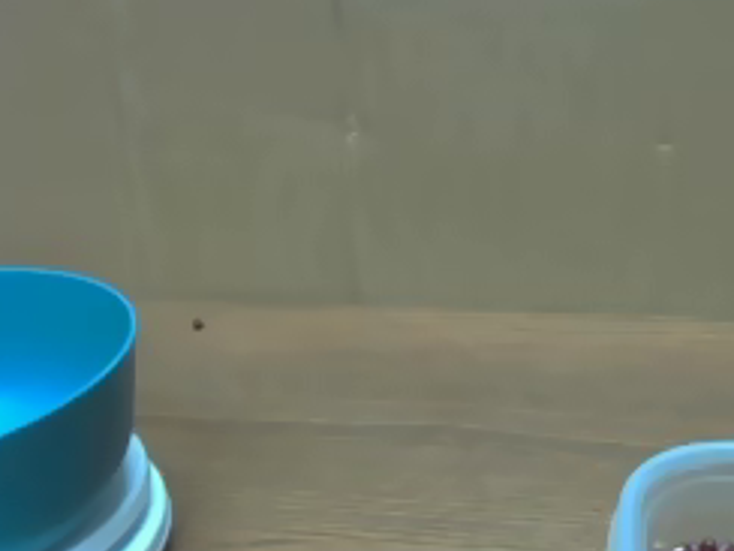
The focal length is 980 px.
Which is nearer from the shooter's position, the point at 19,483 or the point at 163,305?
the point at 19,483

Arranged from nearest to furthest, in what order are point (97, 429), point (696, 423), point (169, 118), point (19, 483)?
point (19, 483), point (97, 429), point (696, 423), point (169, 118)

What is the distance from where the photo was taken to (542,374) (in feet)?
1.78

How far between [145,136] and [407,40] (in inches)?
7.15

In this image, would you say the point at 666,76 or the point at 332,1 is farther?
the point at 332,1

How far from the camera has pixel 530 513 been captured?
422 millimetres

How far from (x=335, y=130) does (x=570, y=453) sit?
259 mm

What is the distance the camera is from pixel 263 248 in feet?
2.17

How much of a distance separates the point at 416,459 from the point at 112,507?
5.85 inches

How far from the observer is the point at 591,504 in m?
0.42

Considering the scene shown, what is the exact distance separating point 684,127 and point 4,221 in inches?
17.69

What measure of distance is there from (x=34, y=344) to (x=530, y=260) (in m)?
0.30

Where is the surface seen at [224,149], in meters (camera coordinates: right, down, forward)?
(-0.086, -0.078, 0.642)

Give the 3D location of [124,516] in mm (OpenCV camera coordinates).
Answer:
(-91, 93, 389)

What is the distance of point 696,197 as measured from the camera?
57.3cm

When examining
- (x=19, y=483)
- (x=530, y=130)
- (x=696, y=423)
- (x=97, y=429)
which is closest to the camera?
(x=19, y=483)

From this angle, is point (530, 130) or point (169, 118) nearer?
point (530, 130)

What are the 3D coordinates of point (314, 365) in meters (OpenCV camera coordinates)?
(-0.028, 0.053, 0.577)

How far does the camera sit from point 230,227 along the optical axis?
661 millimetres

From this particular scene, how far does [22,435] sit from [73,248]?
1.276 feet

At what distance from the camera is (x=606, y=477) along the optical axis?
0.44 meters

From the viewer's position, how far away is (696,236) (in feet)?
1.91

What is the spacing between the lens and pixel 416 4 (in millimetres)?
578
